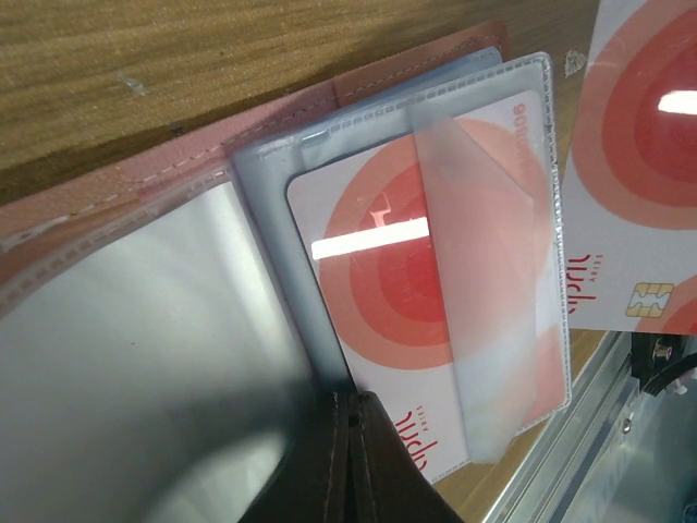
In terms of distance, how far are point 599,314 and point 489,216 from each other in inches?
1.96

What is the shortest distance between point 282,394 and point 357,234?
1.43 inches

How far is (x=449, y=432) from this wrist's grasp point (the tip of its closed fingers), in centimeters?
2.9

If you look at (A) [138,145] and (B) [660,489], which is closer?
(A) [138,145]

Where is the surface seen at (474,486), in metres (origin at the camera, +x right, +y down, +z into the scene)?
(0.046, 0.080, 0.154)

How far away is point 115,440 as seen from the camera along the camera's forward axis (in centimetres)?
6.9

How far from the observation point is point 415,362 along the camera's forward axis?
0.312 feet

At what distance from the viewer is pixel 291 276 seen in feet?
0.26

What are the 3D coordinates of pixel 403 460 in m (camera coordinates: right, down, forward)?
(0.008, 0.029, 0.063)

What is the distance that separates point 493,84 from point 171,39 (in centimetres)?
5.6

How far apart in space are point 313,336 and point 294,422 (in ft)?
0.07

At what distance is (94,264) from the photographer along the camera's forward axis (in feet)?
0.21

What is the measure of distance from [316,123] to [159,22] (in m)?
0.03

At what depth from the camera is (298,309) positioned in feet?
0.27

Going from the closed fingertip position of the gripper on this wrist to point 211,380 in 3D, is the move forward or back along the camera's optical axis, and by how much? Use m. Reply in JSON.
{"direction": "back", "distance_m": 0.018}

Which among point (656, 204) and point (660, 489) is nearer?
point (656, 204)

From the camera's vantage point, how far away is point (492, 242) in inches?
3.47

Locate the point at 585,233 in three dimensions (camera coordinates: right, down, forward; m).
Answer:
(0.055, -0.008, 0.098)

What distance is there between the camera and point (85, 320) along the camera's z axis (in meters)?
0.06

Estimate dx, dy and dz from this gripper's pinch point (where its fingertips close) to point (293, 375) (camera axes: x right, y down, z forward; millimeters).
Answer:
(-12, -12, -8)

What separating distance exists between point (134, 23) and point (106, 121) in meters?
0.01

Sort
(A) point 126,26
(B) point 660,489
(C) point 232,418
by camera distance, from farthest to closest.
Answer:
(B) point 660,489 → (C) point 232,418 → (A) point 126,26

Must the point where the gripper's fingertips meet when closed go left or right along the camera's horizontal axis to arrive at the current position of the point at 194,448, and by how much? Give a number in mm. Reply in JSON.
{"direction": "left", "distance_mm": 29}

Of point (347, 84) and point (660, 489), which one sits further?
point (660, 489)

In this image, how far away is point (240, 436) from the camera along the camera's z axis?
0.272ft

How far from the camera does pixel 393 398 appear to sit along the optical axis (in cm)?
9.6

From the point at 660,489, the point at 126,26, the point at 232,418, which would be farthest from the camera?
the point at 660,489
